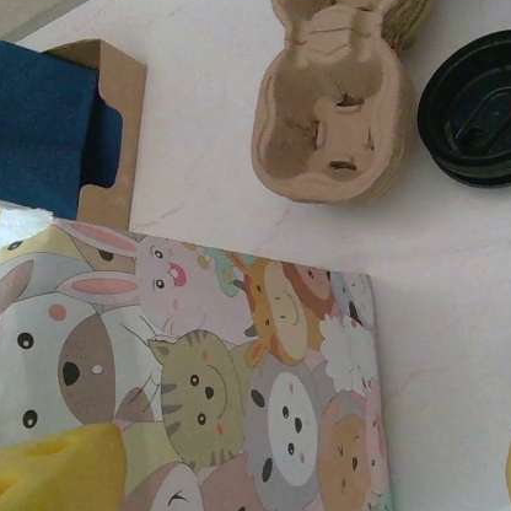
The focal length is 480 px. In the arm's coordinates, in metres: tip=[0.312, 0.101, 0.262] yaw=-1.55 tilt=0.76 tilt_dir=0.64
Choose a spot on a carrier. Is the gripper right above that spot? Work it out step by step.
Carrier: at (331, 117)
Spot straight below the gripper: (500, 372)
Gap right in the image: about -0.103 m
Gap up in the image: about 0.181 m
Image right, in the arm's axes = (cos(yaw), sin(yaw)) = (cos(-1.55), sin(-1.55)) = (0.021, -1.000)
Image up, in the arm's axes = (-sin(yaw), cos(yaw)) = (1.000, 0.021)
Move = gap right * image right + gap up * image up = -0.103 * (0.021, -1.000) + 0.181 * (1.000, 0.021) = (0.179, 0.107) m
Target = tip + move = (0.312, 0.101) + (0.179, 0.107) = (0.491, 0.208) m
Length of the move = sqrt(0.179^2 + 0.107^2) = 0.209 m
Lined up (within 0.02 m)? 0.209 >= 0.02, so no
